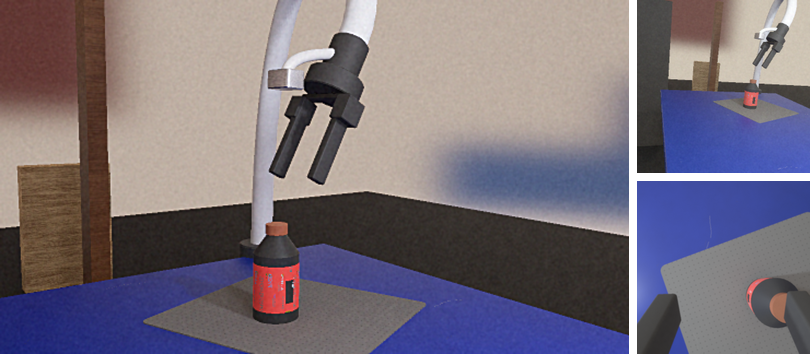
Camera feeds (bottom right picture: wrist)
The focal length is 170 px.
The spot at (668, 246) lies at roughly 31 centimeters from the camera.
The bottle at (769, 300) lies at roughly 19 centimeters from the camera.
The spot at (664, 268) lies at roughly 31 centimeters from the camera.
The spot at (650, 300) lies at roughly 31 centimeters from the camera.
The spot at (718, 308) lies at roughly 30 centimeters from the camera.
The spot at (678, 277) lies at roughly 31 centimeters from the camera.
